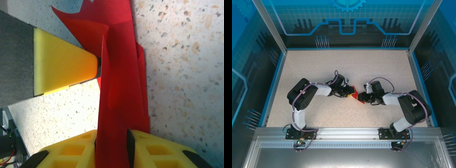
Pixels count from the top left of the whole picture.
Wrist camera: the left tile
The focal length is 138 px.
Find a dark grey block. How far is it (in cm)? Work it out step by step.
Position in the image: (15, 59)
Opposite edges: (17, 19), (17, 102)
Size in pixels = 102 − 19 = 83 px
Actual size ≈ 4.1 cm
Distance = focal length × actual size / size in pixels = 138 × 4.1 / 83 = 6.8 cm
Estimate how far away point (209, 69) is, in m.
0.067
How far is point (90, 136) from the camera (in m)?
0.078
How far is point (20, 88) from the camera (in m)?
0.070
